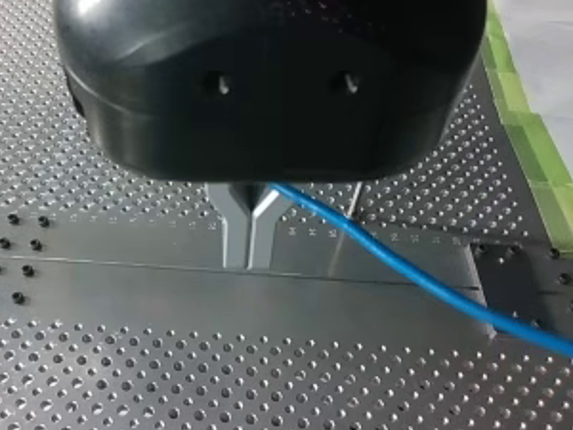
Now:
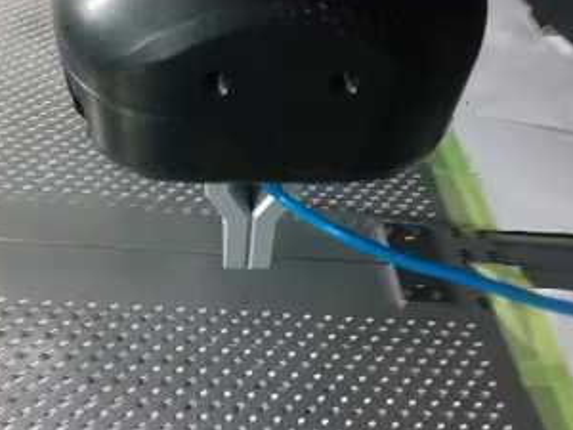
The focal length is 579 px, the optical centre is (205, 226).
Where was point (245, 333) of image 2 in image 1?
[313, 366]
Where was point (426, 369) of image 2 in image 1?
[519, 412]
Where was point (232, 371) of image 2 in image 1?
[296, 409]
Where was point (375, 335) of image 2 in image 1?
[460, 371]
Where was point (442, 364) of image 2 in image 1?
[538, 405]
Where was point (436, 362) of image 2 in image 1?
[532, 403]
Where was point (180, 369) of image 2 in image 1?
[240, 404]
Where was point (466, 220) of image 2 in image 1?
[568, 240]
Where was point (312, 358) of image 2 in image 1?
[389, 396]
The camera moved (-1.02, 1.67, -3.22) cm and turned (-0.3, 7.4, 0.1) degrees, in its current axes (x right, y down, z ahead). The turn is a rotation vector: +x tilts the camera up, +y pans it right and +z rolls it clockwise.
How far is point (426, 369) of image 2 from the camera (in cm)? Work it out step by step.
Same point in image 1: (519, 412)
Lens distortion: small
Without the rotation = (519, 412) rotated by (0.3, -7.4, -0.1) degrees = (428, 398)
Shift in y = 398 - 369 = 29 px
Pixels from centre = 398 - 226 = 172 px
Depth = (focal length * move down - pixels from centre * move ahead) / shift = (579 * 1.67 - 172 * (-3.22)) / 29 = (966.93 - (-553.84)) / 29 = 1520.77 / 29 = 52.4 cm
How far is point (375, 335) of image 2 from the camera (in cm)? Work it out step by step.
Same point in image 1: (460, 371)
Lens distortion: small
Without the rotation = (460, 371) rotated by (0.3, -7.4, -0.1) degrees = (375, 361)
Shift in y = 361 - 335 = 26 px
Pixels from centre = 361 - 226 = 135 px
Depth = (focal length * move down - pixels from centre * move ahead) / shift = (579 * 1.67 - 135 * (-3.22)) / 26 = (966.93 - (-434.7)) / 26 = 1401.63 / 26 = 53.9 cm
